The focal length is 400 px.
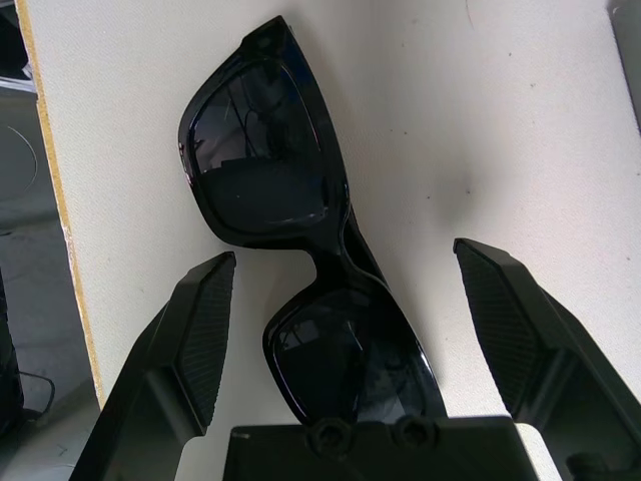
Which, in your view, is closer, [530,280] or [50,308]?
[530,280]

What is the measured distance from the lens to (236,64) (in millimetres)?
130

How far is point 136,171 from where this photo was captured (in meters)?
0.139

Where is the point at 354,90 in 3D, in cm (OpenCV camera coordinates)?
(1.4, -5.3, 13.9)

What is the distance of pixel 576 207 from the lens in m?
0.147

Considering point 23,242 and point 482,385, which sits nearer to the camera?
point 482,385

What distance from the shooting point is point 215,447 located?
151 millimetres

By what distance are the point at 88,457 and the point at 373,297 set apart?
0.093 metres

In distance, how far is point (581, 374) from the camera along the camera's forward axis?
0.242 ft

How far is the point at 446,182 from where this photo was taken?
0.144 m

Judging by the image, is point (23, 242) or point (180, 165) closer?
point (180, 165)

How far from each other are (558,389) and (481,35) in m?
0.120

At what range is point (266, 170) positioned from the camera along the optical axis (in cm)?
13.6

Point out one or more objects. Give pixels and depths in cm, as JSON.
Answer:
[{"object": "black sunglasses", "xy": [299, 241], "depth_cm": 14.0}]

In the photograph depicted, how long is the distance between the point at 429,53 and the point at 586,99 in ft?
0.200

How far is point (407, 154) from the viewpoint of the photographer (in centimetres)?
14.2

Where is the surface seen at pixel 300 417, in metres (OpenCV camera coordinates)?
(-0.005, 0.066, 0.145)

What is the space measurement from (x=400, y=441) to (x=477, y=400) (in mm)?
106
